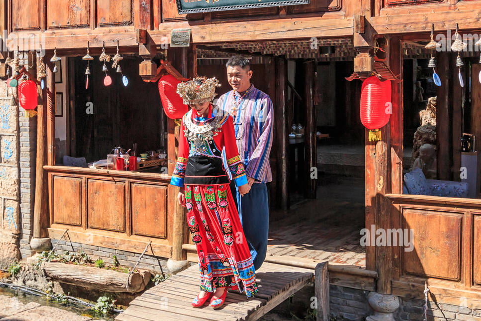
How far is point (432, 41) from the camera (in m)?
6.44
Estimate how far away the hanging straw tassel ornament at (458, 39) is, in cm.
622.7
